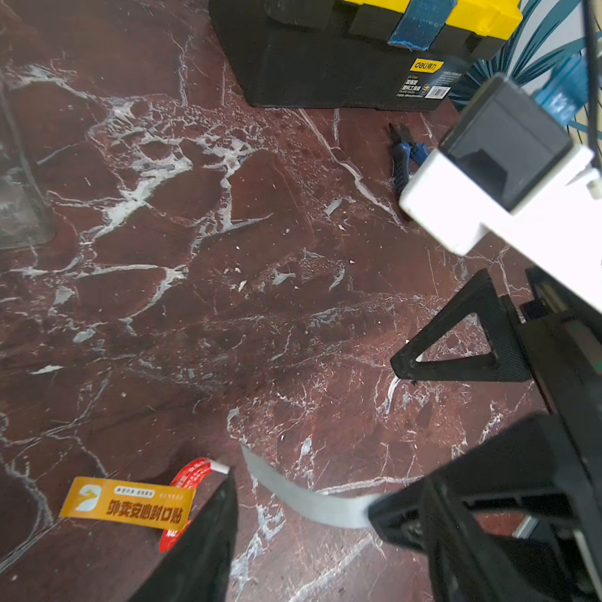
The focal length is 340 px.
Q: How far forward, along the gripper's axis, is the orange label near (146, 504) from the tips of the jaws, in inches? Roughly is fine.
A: 3
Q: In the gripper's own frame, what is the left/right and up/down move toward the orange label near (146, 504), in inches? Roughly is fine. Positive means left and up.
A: (4, -4)
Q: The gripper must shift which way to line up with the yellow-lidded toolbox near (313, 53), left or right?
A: left
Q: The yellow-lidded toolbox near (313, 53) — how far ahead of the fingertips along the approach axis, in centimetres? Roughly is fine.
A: 35
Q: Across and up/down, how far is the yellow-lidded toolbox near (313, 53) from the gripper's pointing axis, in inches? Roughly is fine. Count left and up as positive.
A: (1, 6)
